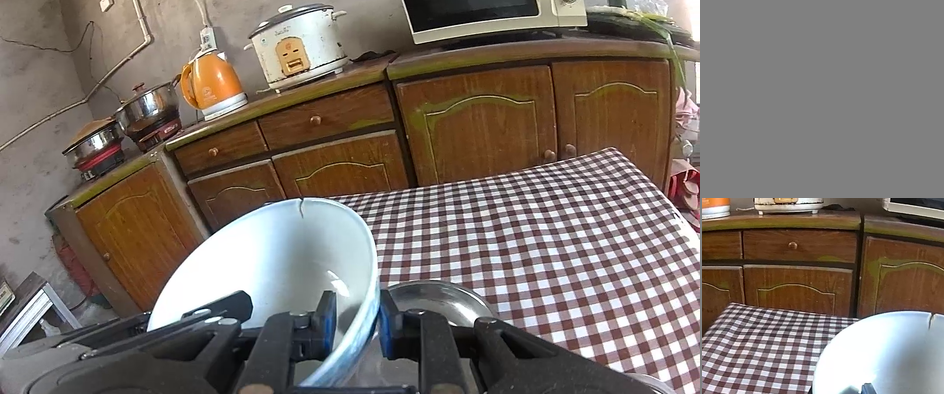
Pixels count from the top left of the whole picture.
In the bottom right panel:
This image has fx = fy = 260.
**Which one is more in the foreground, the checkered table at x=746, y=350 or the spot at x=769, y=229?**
the checkered table at x=746, y=350

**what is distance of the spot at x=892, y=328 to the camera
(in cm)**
16.8cm

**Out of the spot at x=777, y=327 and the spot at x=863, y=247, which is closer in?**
the spot at x=777, y=327

